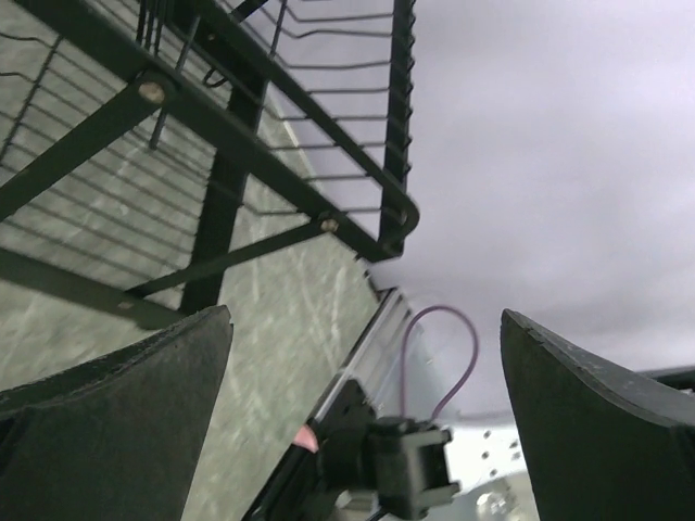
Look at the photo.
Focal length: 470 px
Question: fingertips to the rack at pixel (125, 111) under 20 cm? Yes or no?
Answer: yes

